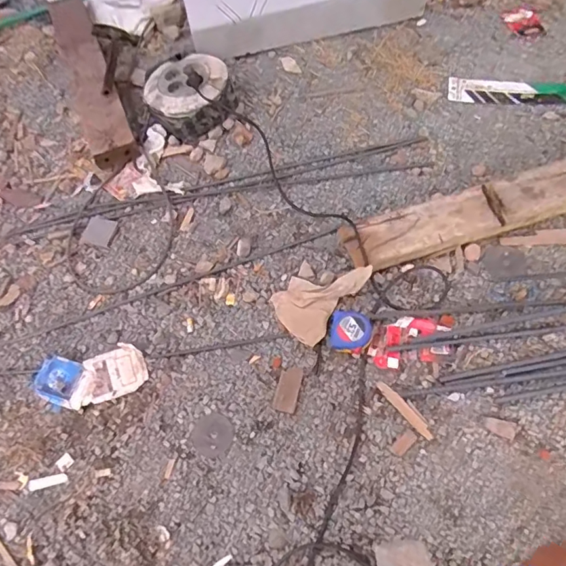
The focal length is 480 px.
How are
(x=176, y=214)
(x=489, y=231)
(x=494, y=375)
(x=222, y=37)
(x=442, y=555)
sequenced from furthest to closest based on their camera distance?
(x=222, y=37)
(x=176, y=214)
(x=489, y=231)
(x=494, y=375)
(x=442, y=555)

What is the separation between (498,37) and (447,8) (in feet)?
0.593

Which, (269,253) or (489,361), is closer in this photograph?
(489,361)

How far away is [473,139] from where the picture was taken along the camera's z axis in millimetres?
1029

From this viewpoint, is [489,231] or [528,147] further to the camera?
[528,147]

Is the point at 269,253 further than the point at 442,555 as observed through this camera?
Yes

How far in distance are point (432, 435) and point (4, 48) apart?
1.559m

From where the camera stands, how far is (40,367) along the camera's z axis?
83.5cm

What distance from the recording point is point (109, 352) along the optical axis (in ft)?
2.754

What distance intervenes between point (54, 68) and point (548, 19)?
1.312 metres

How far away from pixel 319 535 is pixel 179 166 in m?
0.792

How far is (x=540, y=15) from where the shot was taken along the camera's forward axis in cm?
119.4

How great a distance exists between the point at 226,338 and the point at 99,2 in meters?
1.198

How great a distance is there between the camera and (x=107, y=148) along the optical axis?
1060mm

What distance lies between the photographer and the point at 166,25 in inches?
53.07

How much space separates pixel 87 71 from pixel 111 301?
0.649 m

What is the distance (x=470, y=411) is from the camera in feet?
2.512

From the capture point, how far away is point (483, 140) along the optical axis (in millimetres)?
1027

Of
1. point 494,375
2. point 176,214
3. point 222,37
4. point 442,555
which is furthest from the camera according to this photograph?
point 222,37

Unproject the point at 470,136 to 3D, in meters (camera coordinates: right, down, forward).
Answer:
(0.408, -0.318, 1.035)

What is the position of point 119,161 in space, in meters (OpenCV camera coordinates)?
(-0.369, -0.274, 1.074)

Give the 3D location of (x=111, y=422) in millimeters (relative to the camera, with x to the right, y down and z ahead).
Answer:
(-289, 234, 800)

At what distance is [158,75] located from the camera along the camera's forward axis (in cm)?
110.8
